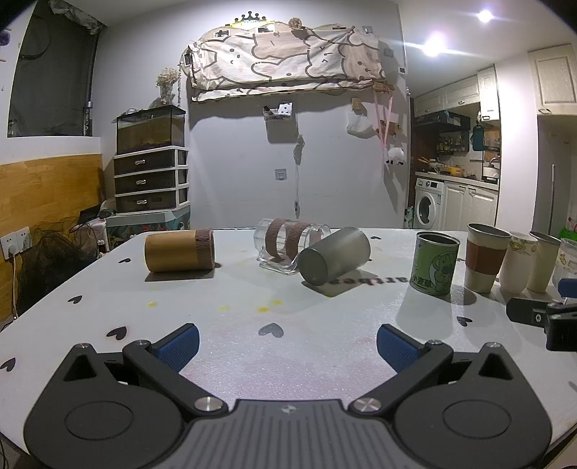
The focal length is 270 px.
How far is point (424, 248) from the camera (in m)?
0.360
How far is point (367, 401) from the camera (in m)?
0.062
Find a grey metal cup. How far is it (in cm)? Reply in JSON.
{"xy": [343, 251], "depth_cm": 40.1}
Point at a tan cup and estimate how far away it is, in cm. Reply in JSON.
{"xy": [487, 243], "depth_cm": 32.7}
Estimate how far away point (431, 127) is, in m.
2.731
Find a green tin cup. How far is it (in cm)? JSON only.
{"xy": [437, 249], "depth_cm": 34.5}
